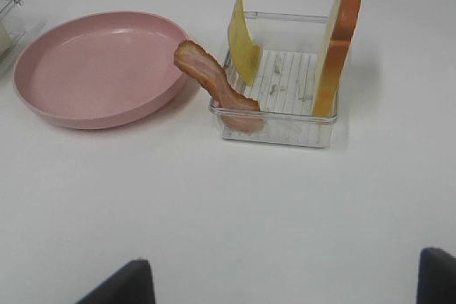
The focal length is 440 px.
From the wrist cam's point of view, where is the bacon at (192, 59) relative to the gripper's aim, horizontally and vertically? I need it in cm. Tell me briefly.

Shift 8.0 centimetres left and 1.7 centimetres up.

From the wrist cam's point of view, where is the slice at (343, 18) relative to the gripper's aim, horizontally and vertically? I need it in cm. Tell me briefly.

Shift 6.9 centimetres right and 5.6 centimetres up.

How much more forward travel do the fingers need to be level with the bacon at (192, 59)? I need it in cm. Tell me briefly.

Something like 35.7 centimetres.

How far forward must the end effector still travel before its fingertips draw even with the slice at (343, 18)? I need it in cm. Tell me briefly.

Close to 34.8 centimetres.

